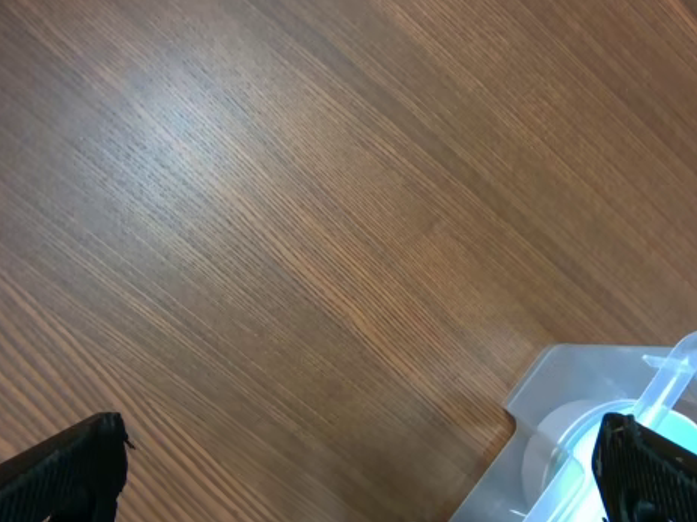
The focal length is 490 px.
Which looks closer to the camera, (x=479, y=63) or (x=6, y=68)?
(x=6, y=68)

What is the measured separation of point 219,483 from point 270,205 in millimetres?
186

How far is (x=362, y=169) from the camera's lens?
0.34 m

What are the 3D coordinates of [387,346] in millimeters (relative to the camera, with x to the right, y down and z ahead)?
(27, 60, 339)

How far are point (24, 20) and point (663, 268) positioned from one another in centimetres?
48.5

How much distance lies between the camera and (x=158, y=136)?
0.32 metres

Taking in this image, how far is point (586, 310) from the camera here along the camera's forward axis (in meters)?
0.36

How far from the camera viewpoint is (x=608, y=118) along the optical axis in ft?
1.23

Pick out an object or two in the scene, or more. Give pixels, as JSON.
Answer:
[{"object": "light blue cup", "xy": [672, 437]}]

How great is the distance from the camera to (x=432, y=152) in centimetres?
35.1

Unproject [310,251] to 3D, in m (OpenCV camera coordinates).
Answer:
(-0.025, -0.006, 0.334)

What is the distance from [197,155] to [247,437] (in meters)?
0.19

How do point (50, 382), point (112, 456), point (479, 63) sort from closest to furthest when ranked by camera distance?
point (112, 456) → point (50, 382) → point (479, 63)

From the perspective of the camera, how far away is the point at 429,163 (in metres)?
0.35

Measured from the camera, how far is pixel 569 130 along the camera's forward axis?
0.37m

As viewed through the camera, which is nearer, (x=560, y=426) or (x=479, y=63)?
(x=560, y=426)

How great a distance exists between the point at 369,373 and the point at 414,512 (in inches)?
4.05

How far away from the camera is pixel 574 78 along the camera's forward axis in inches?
14.64
